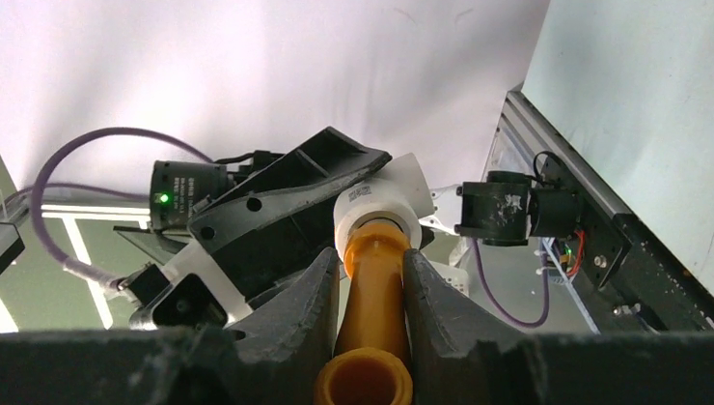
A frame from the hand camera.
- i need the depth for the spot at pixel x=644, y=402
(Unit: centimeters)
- 2.9 cm
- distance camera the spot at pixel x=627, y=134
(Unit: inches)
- 17.1 in
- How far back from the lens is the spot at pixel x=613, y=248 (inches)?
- 17.2 in
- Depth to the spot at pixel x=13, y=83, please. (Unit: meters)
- 0.721 m
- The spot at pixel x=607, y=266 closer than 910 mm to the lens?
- Yes
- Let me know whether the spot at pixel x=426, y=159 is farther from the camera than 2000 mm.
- No
